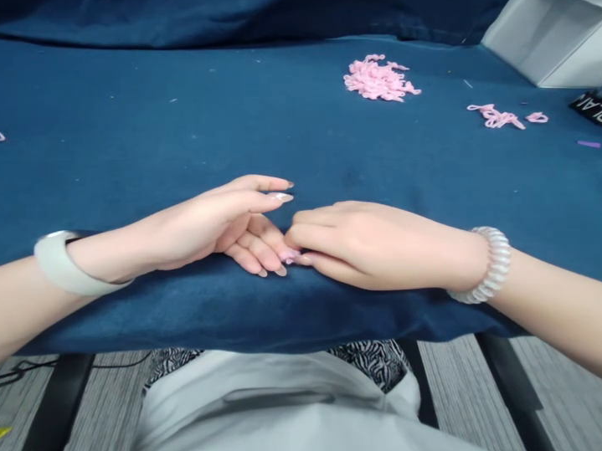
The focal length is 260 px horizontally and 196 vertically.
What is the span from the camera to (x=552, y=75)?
1.374 ft

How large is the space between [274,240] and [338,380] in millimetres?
228

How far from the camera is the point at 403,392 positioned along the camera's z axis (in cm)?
34.3

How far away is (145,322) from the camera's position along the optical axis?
191 millimetres

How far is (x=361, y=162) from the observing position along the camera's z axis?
302 mm

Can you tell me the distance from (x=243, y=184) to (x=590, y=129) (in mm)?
505

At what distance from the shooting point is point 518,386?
32.2 centimetres

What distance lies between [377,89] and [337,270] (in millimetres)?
383

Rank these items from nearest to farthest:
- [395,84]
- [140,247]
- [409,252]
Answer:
[140,247], [409,252], [395,84]

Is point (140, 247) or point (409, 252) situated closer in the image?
point (140, 247)

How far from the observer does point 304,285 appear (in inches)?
8.38

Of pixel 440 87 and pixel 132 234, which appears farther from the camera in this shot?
pixel 440 87

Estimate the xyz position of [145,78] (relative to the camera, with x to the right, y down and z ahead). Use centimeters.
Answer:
(-23.8, -29.9, 37.3)

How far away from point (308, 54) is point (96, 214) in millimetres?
516

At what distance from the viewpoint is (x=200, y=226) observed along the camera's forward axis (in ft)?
0.470

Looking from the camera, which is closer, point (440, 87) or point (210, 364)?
point (210, 364)

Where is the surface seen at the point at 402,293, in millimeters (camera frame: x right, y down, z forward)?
(78, 68, 212)

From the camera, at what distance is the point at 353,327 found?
20.3 cm

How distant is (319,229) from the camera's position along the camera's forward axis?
0.582 ft

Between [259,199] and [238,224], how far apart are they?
0.176 feet

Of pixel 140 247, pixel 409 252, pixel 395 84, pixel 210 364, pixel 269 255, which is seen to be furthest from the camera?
pixel 395 84

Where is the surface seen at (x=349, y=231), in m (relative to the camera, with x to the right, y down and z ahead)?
(0.031, 0.005, 0.169)

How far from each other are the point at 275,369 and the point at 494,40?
32.97 inches
